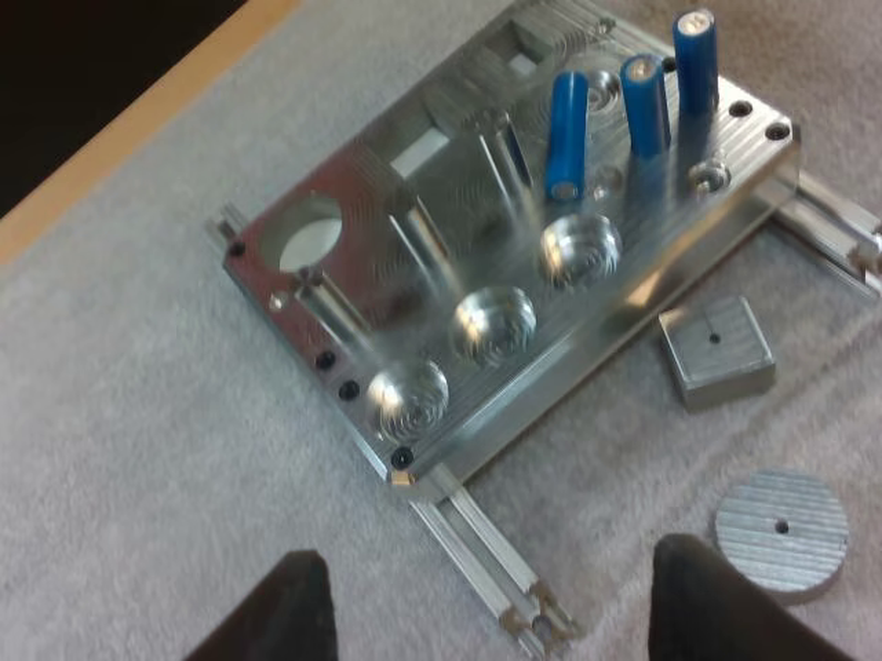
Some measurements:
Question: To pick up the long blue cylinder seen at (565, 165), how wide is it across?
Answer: 1.7 centimetres

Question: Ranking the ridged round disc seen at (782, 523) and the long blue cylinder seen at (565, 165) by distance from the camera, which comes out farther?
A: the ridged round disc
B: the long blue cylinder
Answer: B

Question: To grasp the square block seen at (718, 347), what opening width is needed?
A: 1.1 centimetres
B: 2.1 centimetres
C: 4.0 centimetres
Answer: C

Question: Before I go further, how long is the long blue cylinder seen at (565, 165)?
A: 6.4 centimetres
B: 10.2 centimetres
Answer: A

